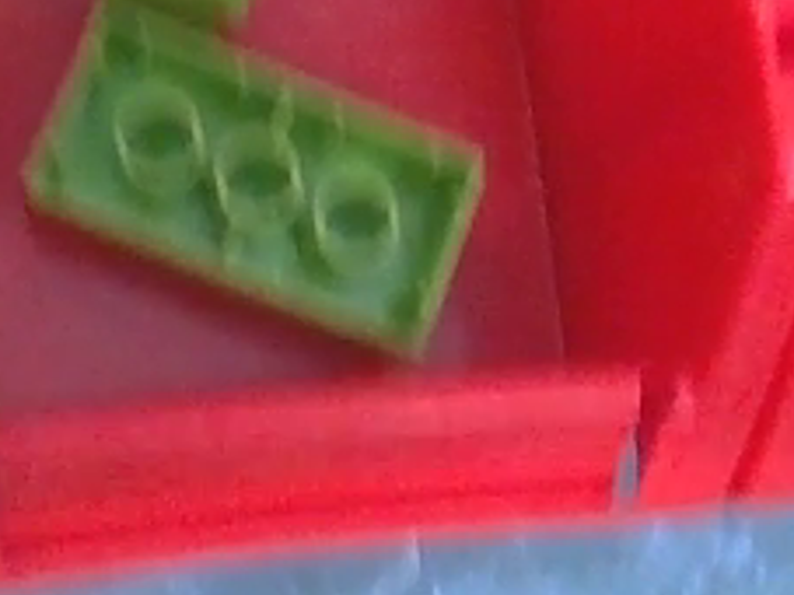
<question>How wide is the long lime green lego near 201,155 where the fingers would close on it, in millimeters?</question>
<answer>I'd put it at 33 mm.</answer>
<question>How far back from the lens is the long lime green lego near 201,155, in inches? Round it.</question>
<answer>Around 8 in.</answer>
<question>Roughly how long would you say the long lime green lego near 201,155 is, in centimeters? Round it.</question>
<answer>About 6 cm, I think.</answer>
